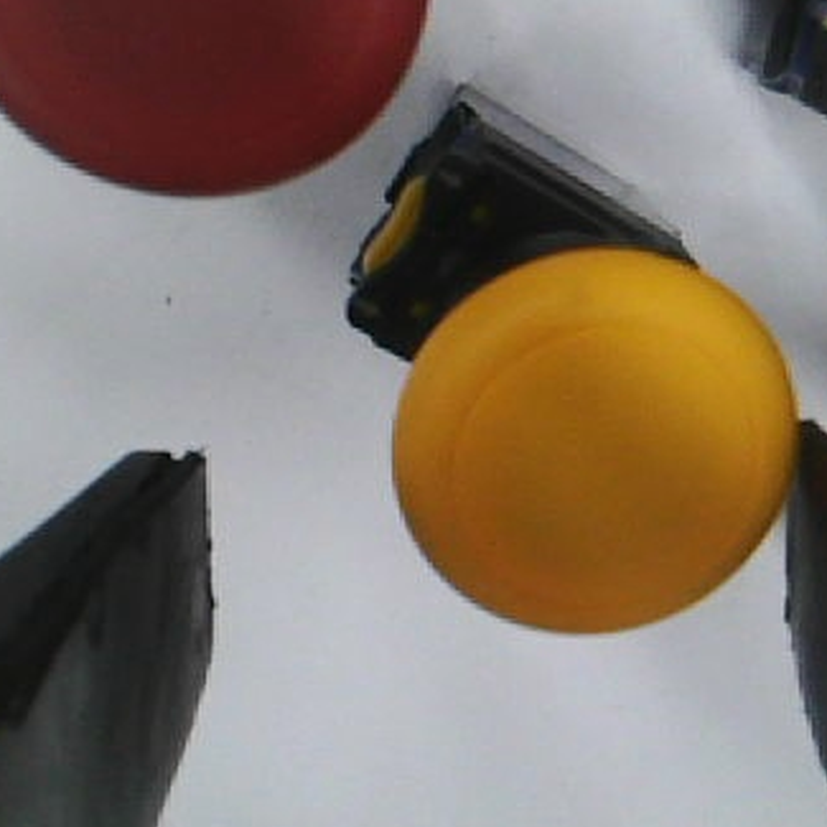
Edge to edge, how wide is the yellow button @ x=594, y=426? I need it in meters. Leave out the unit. 0.037
